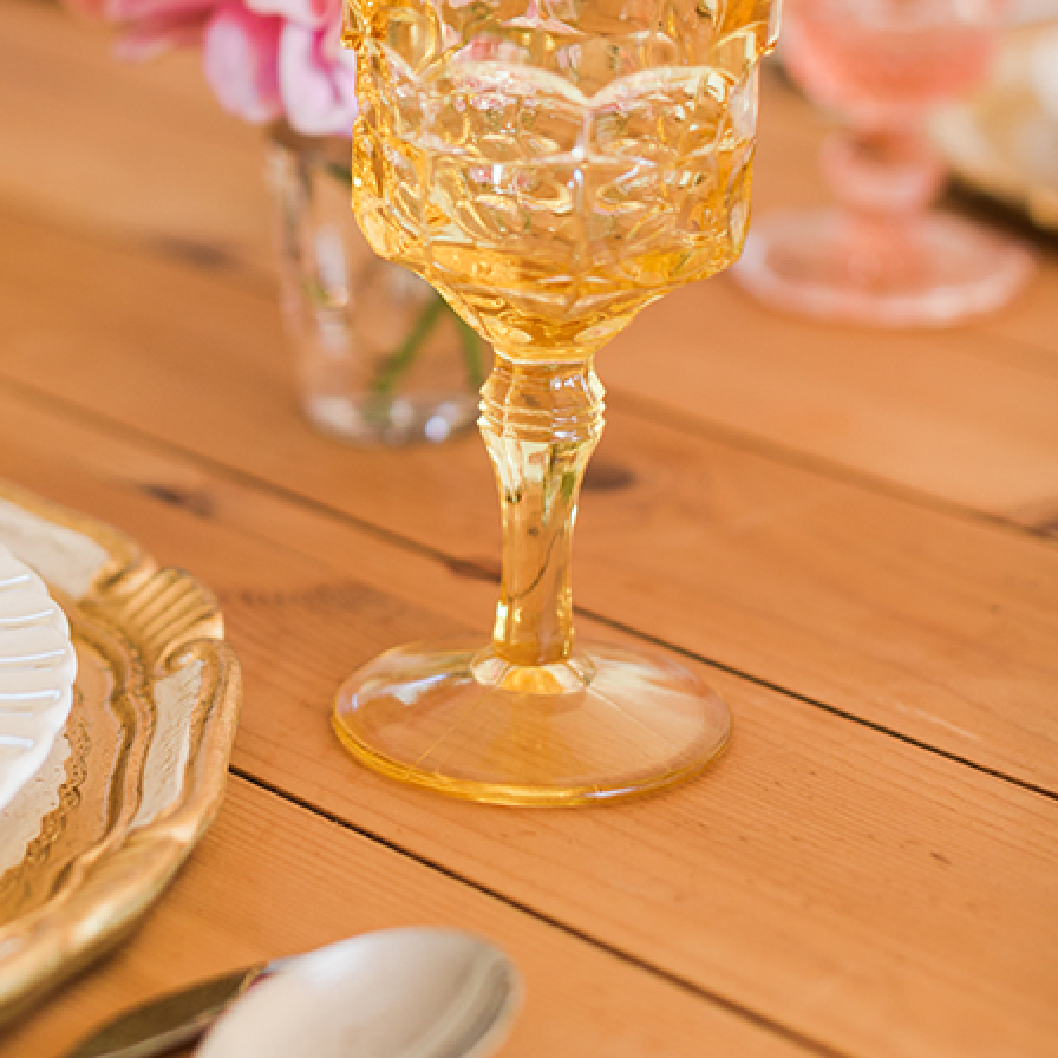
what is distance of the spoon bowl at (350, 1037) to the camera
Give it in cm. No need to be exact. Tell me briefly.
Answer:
55 cm, roughly.
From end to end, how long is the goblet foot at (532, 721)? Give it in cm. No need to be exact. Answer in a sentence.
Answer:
I make the goblet foot at (532, 721) about 7 cm.
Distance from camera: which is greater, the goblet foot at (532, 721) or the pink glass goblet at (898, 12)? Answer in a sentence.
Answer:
The pink glass goblet is the more distant one.
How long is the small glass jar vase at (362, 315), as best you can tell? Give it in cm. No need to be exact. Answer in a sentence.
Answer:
That's around 7 cm.
